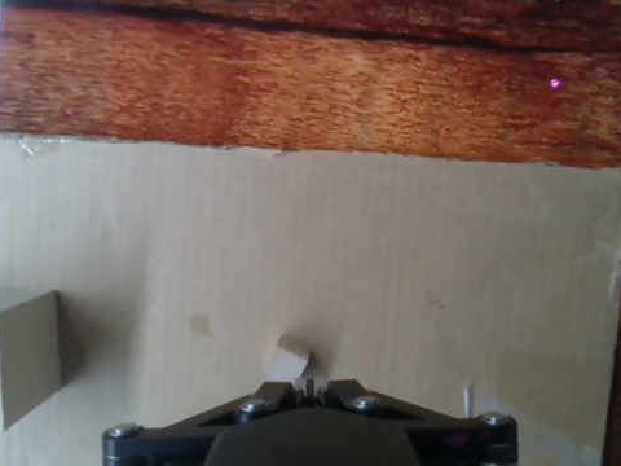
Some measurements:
tiny block position in the image: <289, 360>
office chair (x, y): Not visible.
depth of the spot at pixel <418, 310> (cm): 33.9
the spot at pixel <440, 114> to the spot at pixel <320, 51> straight line (cm): 7.8
